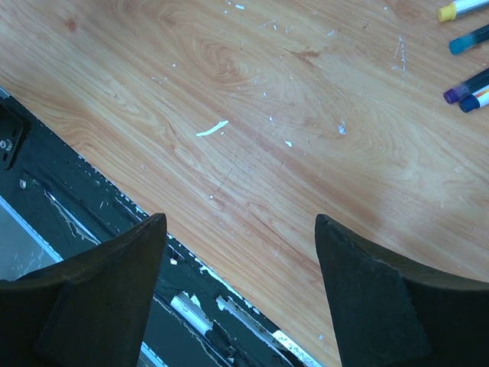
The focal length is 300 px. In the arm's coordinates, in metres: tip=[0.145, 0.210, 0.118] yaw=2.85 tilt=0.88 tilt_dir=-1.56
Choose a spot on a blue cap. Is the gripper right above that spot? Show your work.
Blue cap: pixel (459, 45)
Where the gripper would land: (279, 199)
Offset right in the picture ≈ 0.123 m
Offset up in the picture ≈ 0.107 m
Picture right, in the arm's axes = (cos(yaw), sin(yaw)) = (cos(2.85), sin(2.85)) = (-0.958, 0.287)
Picture up, in the arm's axes = (-sin(yaw), cos(yaw)) = (-0.287, -0.958)
Move = offset right × picture right + offset up × picture up = 0.123 × (-0.958, 0.287) + 0.107 × (-0.287, -0.958) = (-0.149, -0.067) m
Target = tip + move = (0.145, 0.210) + (-0.149, -0.067) = (-0.004, 0.143) m
Length of the move = √((-0.149)² + (-0.067)²) = 0.163 m
Lined up (within 0.02 m)? 0.163 ≥ 0.02, so no
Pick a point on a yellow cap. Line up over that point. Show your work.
Yellow cap: pixel (447, 13)
Where the gripper would land: (279, 199)
Offset right in the picture ≈ 0.116 m
Offset up in the picture ≈ 0.129 m
Picture right, in the arm's axes = (cos(yaw), sin(yaw)) = (cos(2.85), sin(2.85)) = (-0.958, 0.287)
Picture up, in the arm's axes = (-sin(yaw), cos(yaw)) = (-0.287, -0.958)
Move = offset right × picture right + offset up × picture up = 0.116 × (-0.958, 0.287) + 0.129 × (-0.287, -0.958) = (-0.148, -0.090) m
Target = tip + move = (0.145, 0.210) + (-0.148, -0.090) = (-0.003, 0.120) m
Length of the move = √((-0.148)² + (-0.090)²) = 0.173 m
Lined up already (within 0.02 m)? 0.173 ≥ 0.02, so no
